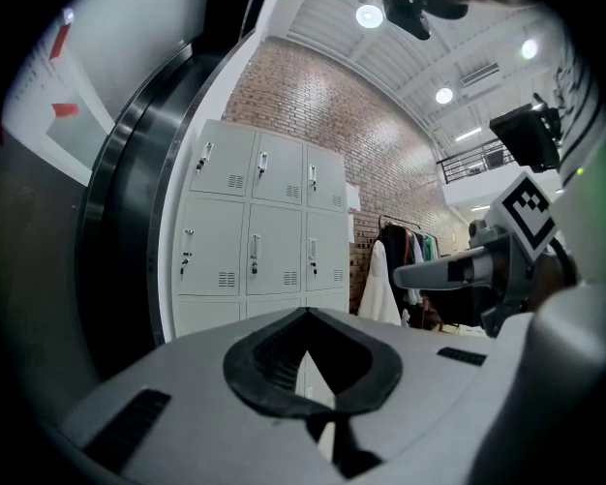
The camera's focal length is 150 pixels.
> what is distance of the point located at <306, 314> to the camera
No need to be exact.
Estimated at 10 cm.
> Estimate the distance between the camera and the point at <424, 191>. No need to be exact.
The point at <424, 191> sits about 277 cm away.
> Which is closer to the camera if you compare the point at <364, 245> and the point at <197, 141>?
The point at <197, 141> is nearer.
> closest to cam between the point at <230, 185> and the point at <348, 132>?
The closer one is the point at <230, 185>.
